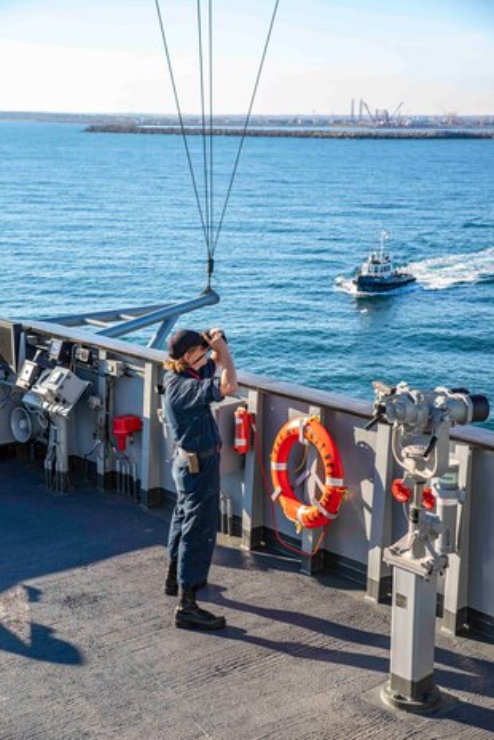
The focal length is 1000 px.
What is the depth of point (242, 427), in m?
6.34
